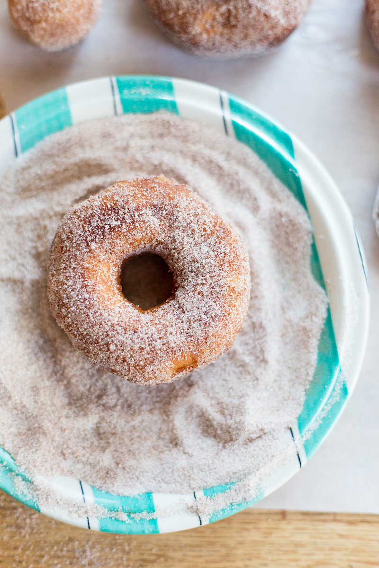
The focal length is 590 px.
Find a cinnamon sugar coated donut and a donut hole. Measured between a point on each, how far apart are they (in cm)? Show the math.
Cinnamon sugar coated donut: at (184, 254), depth ≈ 23.8 cm
Donut hole: at (147, 280), depth ≈ 26.5 cm
Gap in the image plane ≈ 2.0 cm
Depth gap = 26.5 - 23.8 = 2.7 cm
Straight-line distance = √(gap in the image plane² + depth gap²) = √(2.0² + 2.7²) = 3.4 cm
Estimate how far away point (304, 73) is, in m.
0.284
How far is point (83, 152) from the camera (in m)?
0.257
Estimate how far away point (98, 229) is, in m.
0.235
